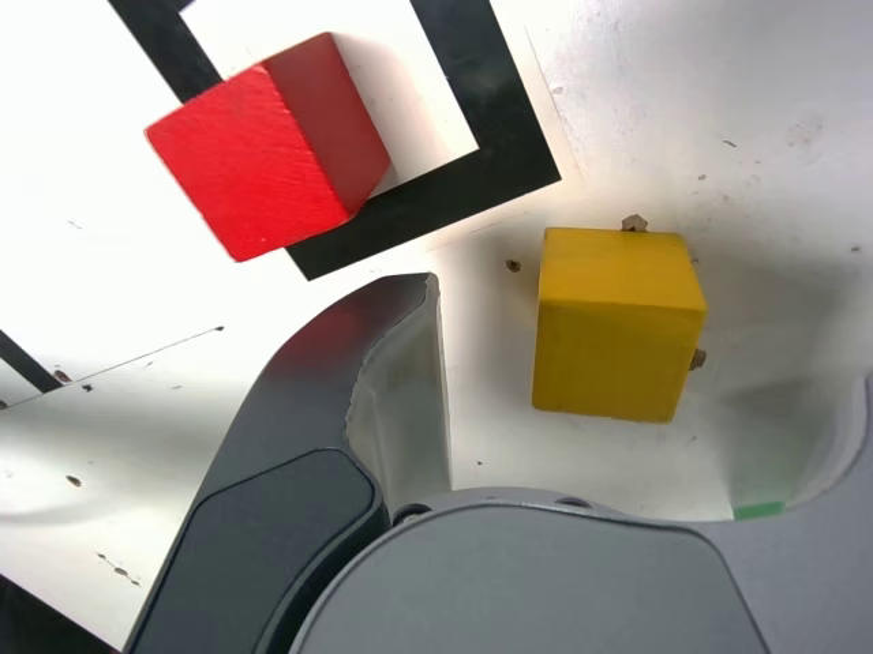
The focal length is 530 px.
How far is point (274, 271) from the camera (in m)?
0.197
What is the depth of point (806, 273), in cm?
15.5
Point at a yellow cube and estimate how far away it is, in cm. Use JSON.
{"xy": [622, 305], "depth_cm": 12.8}
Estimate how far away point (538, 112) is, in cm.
14.5
